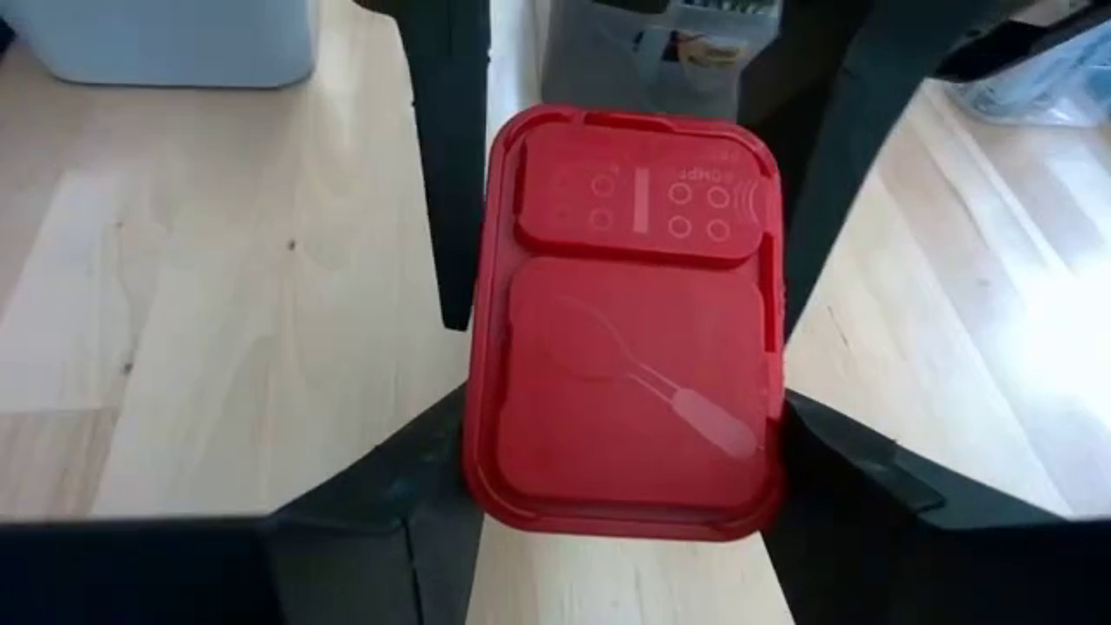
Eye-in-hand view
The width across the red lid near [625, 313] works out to 4.5 cm.
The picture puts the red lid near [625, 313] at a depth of 8.0 cm.
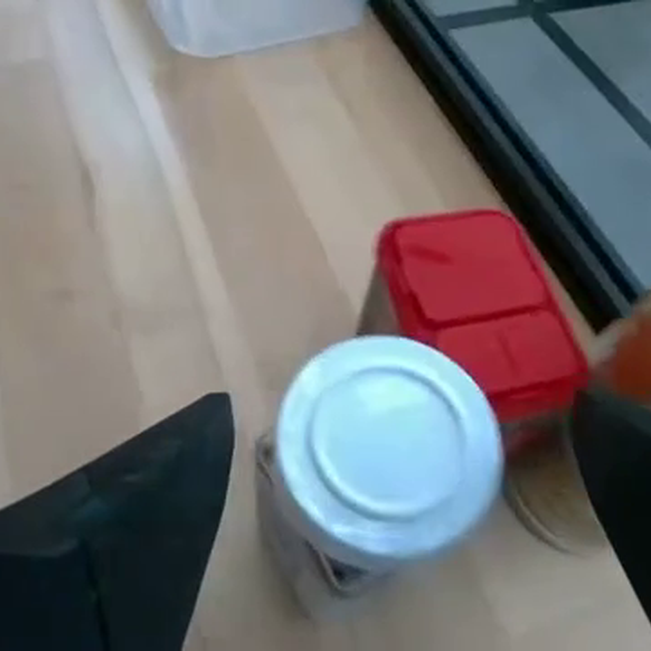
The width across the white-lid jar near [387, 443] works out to 4.4 cm.
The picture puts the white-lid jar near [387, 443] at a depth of 11.0 cm.
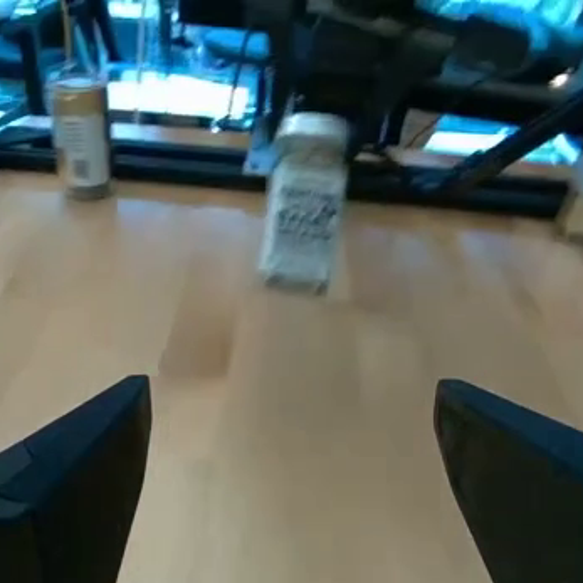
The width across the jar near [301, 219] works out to 4.3 cm.
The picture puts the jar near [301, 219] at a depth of 31.3 cm.
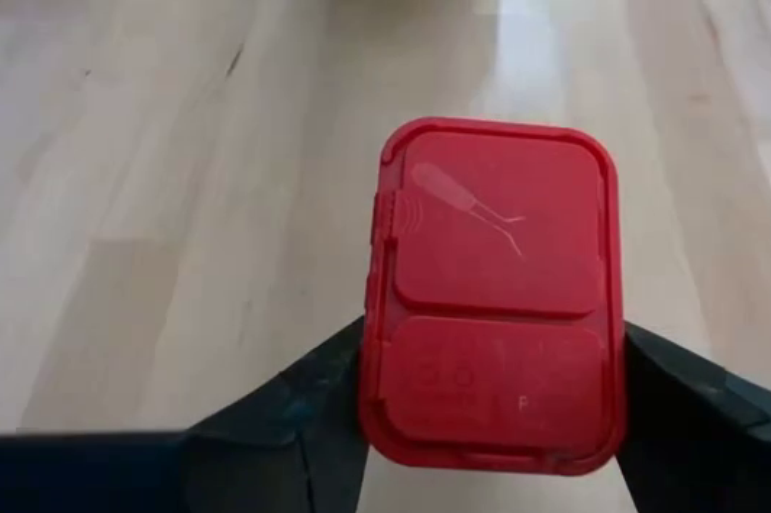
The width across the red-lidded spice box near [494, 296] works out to 4.6 cm.
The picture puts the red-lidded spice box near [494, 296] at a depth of 8.2 cm.
